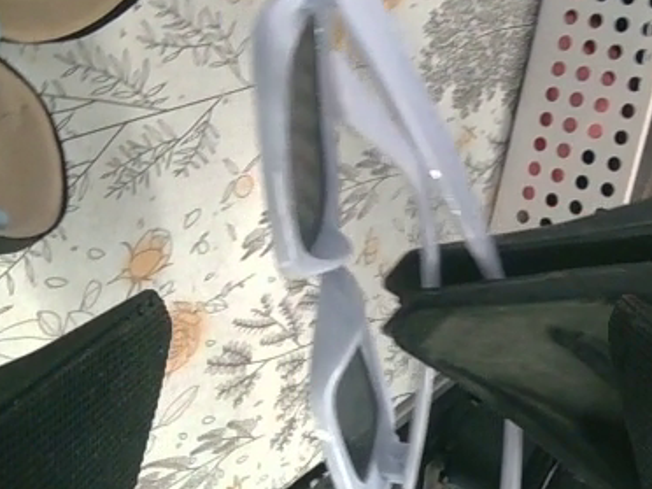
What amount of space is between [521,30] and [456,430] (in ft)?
0.81

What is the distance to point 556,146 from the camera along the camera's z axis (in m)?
0.42

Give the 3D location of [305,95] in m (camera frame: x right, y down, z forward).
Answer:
(-0.003, -0.026, 0.130)

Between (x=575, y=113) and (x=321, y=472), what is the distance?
0.801 ft

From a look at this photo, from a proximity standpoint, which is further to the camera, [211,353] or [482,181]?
[482,181]

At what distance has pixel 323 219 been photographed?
15.2 centimetres

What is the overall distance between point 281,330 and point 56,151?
0.16 meters

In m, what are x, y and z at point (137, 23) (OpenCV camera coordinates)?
(-0.059, -0.070, 0.241)

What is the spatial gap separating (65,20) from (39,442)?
0.14m

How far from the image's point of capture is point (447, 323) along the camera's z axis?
0.17 meters

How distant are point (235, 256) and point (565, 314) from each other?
0.564 feet

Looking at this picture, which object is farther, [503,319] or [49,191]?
[49,191]

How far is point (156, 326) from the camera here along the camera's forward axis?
145mm

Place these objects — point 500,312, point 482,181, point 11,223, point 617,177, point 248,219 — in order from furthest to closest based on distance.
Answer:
1. point 482,181
2. point 617,177
3. point 248,219
4. point 11,223
5. point 500,312

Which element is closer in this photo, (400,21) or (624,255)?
(624,255)

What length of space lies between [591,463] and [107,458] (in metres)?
0.11

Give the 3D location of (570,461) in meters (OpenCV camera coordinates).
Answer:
(0.057, 0.051, 0.172)

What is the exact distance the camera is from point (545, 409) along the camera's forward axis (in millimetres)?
174

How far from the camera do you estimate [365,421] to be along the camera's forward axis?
0.19 metres

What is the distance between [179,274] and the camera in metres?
0.29

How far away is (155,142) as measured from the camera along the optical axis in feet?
0.85

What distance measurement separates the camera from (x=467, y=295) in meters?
0.16

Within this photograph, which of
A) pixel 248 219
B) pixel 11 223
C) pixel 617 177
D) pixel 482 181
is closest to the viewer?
pixel 11 223
